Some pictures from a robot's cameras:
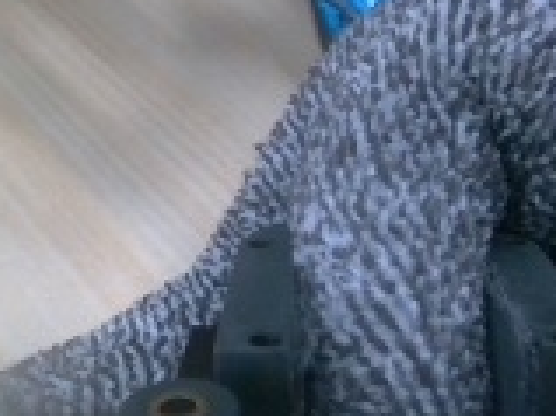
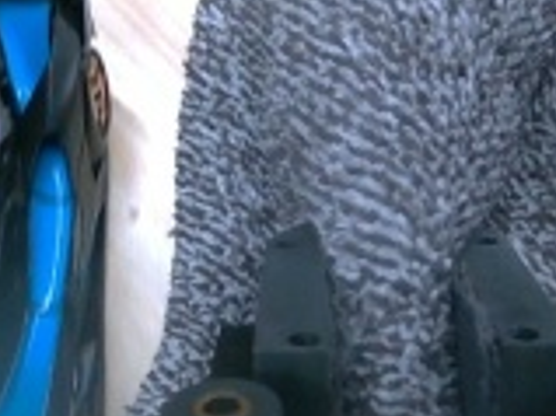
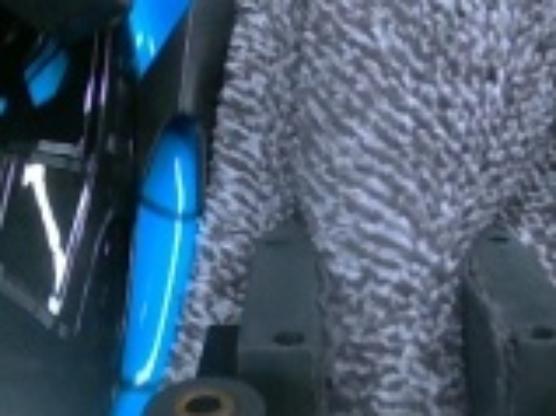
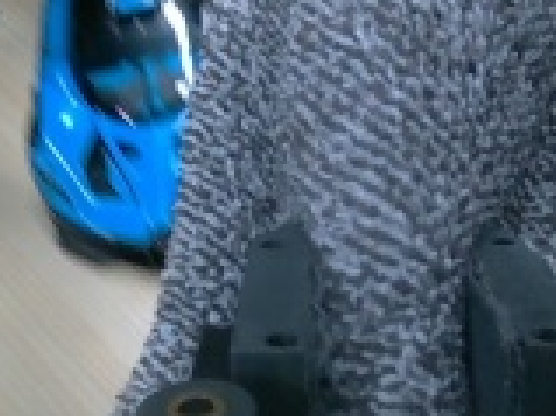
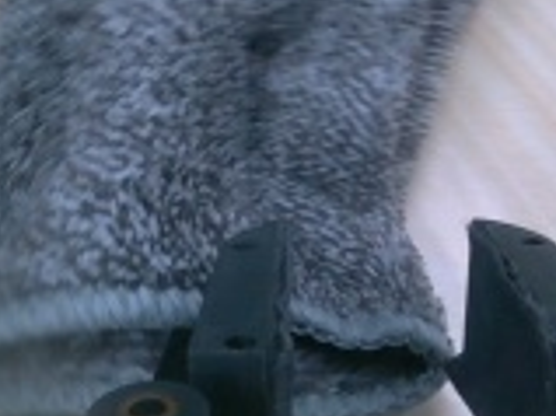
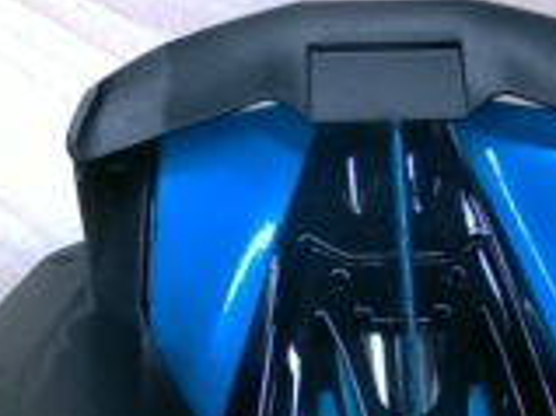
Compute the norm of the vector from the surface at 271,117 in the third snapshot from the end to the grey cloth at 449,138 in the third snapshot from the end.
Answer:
2.3 centimetres
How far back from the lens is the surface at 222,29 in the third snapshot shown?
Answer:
10.1 centimetres
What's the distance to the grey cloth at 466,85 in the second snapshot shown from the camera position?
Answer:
8.4 centimetres
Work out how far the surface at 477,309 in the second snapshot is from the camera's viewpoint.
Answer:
7.1 centimetres
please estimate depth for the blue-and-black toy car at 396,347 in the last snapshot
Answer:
7.1 centimetres
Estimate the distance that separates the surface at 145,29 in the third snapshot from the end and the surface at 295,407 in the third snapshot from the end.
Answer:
16.2 centimetres
